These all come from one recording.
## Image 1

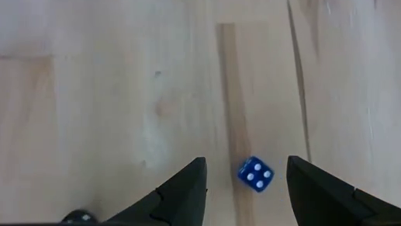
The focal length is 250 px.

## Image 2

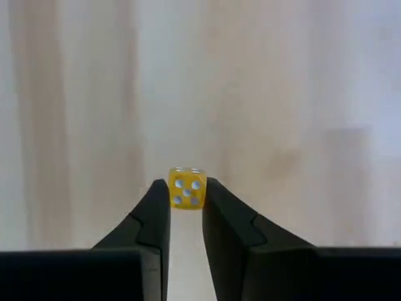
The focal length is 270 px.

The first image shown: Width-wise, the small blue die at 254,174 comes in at 2 centimetres.
